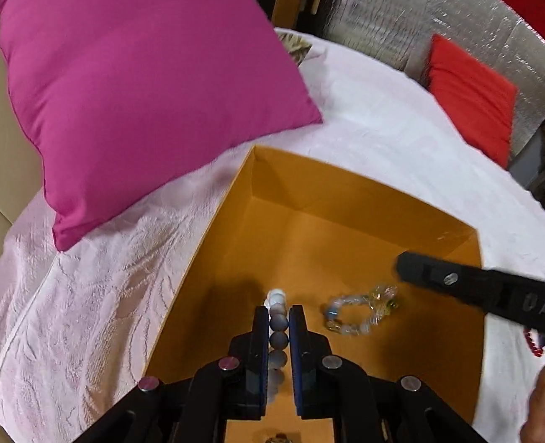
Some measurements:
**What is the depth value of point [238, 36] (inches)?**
9.2

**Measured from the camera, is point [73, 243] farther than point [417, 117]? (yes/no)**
no

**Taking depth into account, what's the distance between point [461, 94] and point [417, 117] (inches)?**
16.3

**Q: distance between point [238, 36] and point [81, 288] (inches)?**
11.7

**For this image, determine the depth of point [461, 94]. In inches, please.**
23.5

